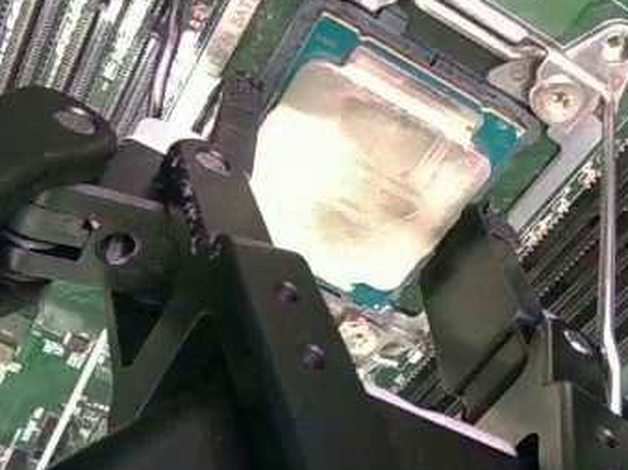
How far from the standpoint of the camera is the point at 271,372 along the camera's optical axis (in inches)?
2.88

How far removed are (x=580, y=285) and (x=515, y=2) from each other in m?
0.07

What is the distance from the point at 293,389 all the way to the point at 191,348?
2.5 centimetres

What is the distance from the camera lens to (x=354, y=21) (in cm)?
13.2

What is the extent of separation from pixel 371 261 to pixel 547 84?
1.97 inches

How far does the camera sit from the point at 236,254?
0.288 feet

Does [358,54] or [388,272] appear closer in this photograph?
[358,54]

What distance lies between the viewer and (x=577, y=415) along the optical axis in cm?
9.3

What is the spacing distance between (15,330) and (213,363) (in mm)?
111

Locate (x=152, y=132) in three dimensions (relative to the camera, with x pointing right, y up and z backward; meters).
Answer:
(-0.027, 0.017, -0.123)

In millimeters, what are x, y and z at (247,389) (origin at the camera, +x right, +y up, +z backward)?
(-7, -16, -75)

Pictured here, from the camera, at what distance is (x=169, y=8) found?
134mm

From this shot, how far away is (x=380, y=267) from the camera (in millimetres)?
156

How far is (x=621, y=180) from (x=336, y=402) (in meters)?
0.10

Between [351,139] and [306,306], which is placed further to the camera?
[351,139]

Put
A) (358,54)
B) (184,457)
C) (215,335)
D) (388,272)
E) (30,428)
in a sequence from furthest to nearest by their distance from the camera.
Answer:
(30,428), (388,272), (358,54), (215,335), (184,457)

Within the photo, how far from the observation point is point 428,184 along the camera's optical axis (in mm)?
145

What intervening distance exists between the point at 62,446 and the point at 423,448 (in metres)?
0.15

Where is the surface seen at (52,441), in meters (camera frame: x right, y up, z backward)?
(-0.073, -0.058, -0.206)

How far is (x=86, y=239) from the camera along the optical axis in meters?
0.10

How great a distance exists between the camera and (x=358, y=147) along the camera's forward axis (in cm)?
14.1

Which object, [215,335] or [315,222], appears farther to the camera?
[315,222]

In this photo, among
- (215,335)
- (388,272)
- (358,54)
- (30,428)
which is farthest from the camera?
(30,428)
